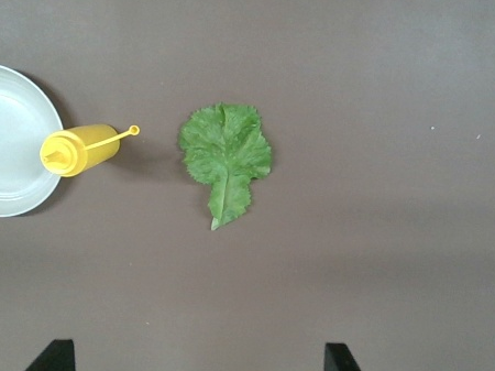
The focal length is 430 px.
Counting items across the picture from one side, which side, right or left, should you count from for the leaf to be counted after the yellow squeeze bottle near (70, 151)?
left
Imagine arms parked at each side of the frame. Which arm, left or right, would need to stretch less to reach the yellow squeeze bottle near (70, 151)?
left
